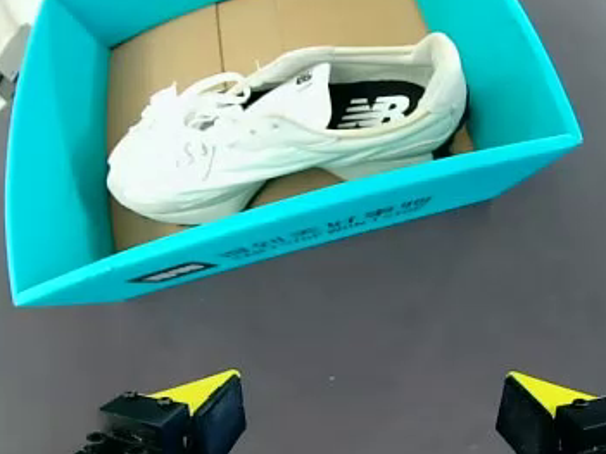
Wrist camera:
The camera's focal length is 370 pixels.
[request] Length of the straight line joining the point at (439, 235) and the point at (258, 140) in m?
[reply] 0.173m
[request] Could you check if the point at (468, 283) is closer to the camera than 0.6m? Return a boolean.
[reply] true
[request] How much extra distance from the camera does the point at (439, 235) have compared with the point at (430, 97) in m?
[reply] 0.097m
[request] Would the point at (178, 354) be more than 0.18m from the camera in this shot? Return a boolean.
[reply] true
[request] Is the point at (88, 151) farther from the camera than the point at (185, 126), or is it the other way around?
[reply] the point at (88, 151)
